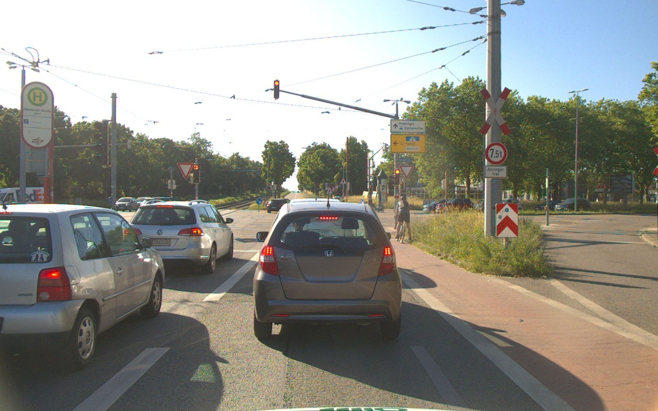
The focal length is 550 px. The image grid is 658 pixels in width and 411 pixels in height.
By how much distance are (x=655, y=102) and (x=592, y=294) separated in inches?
1856

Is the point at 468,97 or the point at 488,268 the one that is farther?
the point at 468,97

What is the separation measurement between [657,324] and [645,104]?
1958 inches

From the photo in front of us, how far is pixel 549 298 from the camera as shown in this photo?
9167mm

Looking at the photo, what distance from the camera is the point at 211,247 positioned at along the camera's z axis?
11.5 m

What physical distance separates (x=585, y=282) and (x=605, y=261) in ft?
16.3

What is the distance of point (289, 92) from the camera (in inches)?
1076

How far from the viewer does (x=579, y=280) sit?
11416 mm

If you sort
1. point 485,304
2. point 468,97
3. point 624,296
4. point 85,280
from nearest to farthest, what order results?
point 85,280
point 485,304
point 624,296
point 468,97

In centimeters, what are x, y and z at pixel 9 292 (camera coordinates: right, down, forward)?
(-274, 73, 467)

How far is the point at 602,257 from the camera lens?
16270mm

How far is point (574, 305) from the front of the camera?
28.2 feet

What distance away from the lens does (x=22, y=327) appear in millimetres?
4608

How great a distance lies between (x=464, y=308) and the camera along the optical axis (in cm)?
817

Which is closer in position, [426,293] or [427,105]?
[426,293]

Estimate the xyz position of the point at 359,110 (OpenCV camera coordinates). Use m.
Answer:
(1.33, -4.67, 29.66)

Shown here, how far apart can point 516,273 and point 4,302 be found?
10.2m

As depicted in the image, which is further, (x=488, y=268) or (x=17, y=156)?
(x=17, y=156)

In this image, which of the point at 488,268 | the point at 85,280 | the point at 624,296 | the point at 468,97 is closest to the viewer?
the point at 85,280

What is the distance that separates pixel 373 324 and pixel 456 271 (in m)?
7.18

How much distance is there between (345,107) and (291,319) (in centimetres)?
2389

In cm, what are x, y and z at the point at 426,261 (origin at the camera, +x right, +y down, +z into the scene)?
(243, 149, 1465)

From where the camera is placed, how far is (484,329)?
671cm
